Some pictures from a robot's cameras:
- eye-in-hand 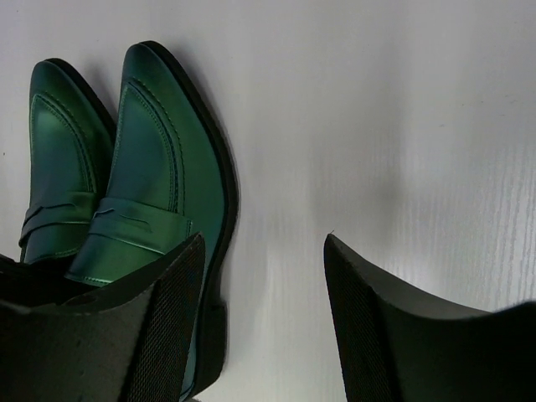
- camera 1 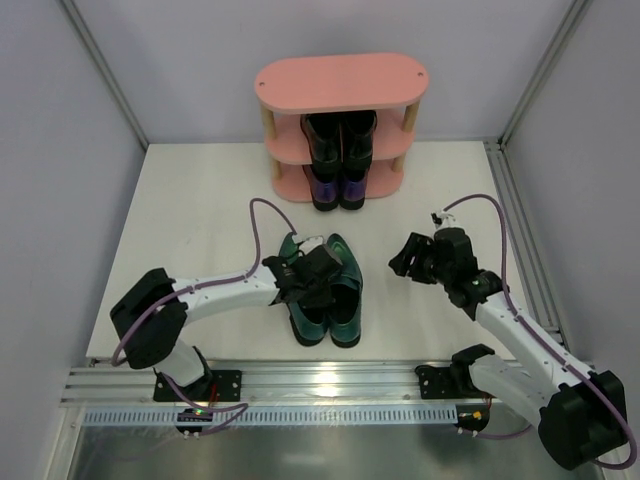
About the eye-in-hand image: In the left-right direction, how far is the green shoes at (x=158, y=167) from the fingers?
left: 7.8 centimetres

